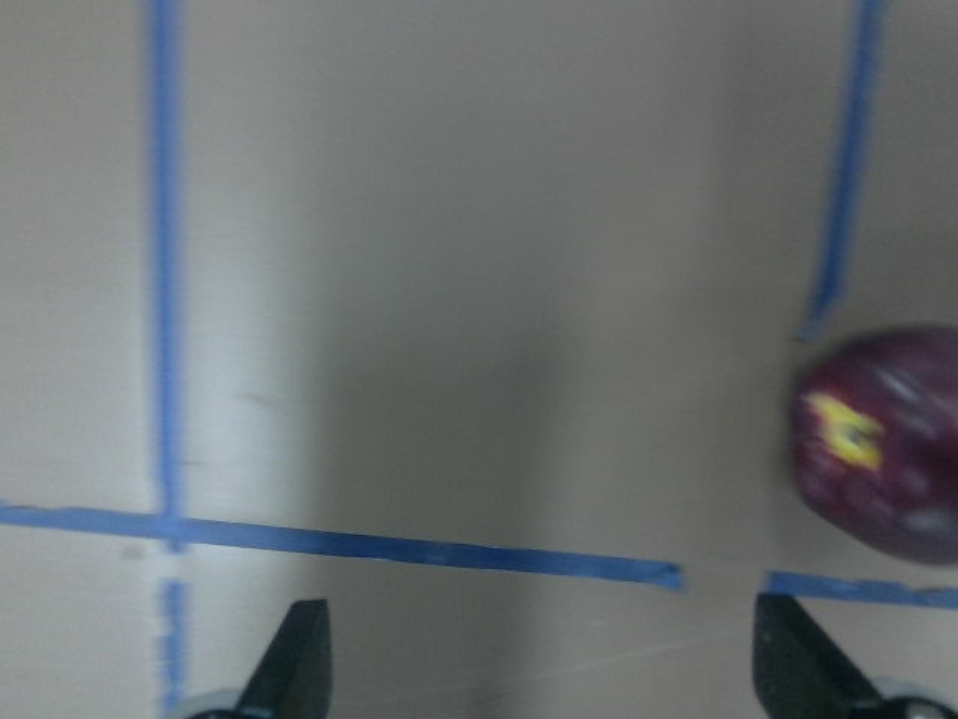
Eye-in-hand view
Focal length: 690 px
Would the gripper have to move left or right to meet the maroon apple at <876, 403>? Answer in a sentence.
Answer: To center on the maroon apple at <876, 403>, the arm must translate right.
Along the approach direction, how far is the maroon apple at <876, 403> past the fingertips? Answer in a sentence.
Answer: Only counting the approach direction, the maroon apple at <876, 403> is forward of the fingertip plane by 10.7 cm.
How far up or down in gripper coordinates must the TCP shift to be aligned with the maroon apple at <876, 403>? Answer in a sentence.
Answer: In the gripper's frame, the vertical correction needed to align with the maroon apple at <876, 403> is 3.1 cm up.
